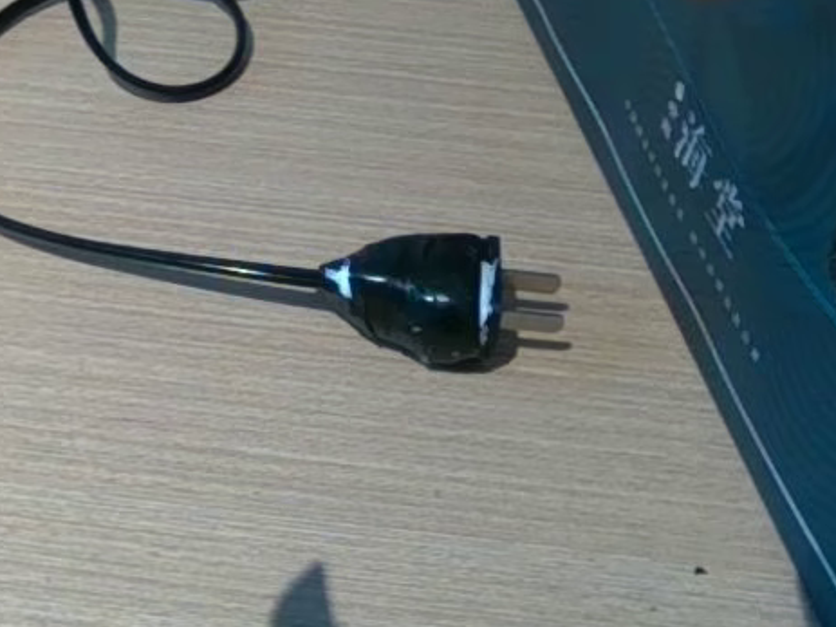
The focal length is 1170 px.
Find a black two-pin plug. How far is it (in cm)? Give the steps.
Position in the image: (425, 288)
Edge pixels: (435, 234), (446, 367)
Size in the image = √((446 - 435)² + (367 - 234)²) = 133 px
Actual size ≈ 3.4 cm
Distance = focal length · actual size / size in the image = 1170 · 3.4 / 133 = 29.9 cm
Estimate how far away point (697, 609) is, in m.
0.26
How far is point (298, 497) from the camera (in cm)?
26.9
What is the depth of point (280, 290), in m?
0.31
